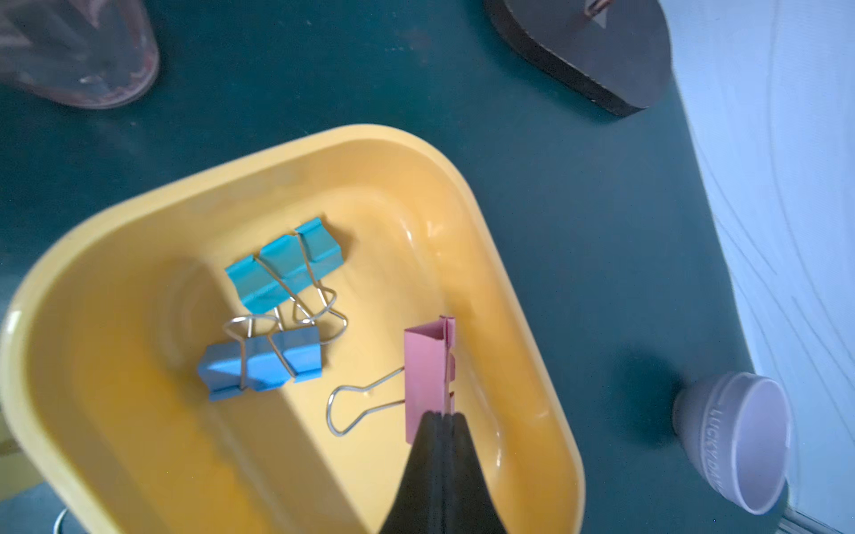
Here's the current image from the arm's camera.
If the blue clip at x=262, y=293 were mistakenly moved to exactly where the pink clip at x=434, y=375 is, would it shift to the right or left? Right.
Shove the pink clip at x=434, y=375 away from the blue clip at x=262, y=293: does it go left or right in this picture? Right.
